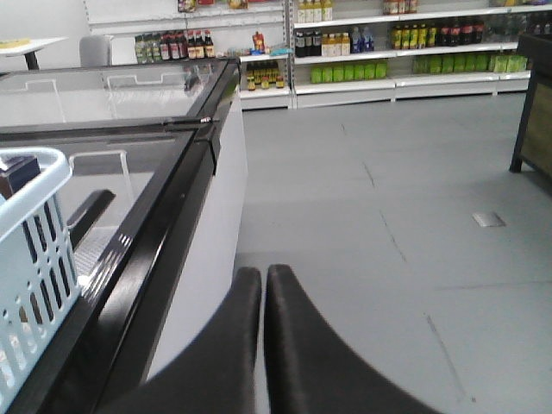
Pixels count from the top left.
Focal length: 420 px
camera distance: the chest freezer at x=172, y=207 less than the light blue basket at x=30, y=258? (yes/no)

no

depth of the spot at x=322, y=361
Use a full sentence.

The camera sees the spot at x=322, y=361 at a depth of 0.072 metres.

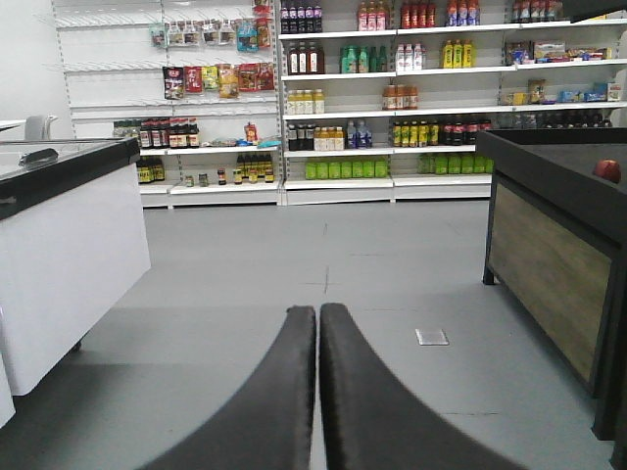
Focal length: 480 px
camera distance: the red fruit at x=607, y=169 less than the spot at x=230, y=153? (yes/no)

yes

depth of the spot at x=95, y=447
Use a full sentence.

The camera sees the spot at x=95, y=447 at a depth of 1.460 metres.

